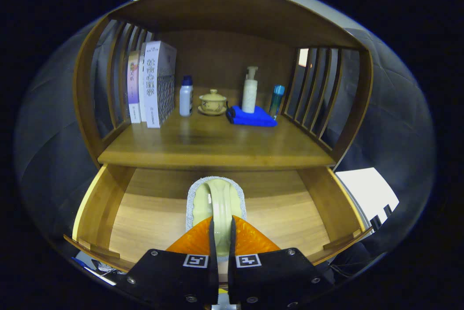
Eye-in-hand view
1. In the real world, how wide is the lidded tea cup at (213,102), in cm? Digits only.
7.4
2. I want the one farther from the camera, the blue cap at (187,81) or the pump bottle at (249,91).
pump bottle
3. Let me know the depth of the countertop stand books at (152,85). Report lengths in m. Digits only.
0.248
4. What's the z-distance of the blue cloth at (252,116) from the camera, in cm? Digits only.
39.7
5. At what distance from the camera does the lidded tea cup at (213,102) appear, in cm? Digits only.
37.8
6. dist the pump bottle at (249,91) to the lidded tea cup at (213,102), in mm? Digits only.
124
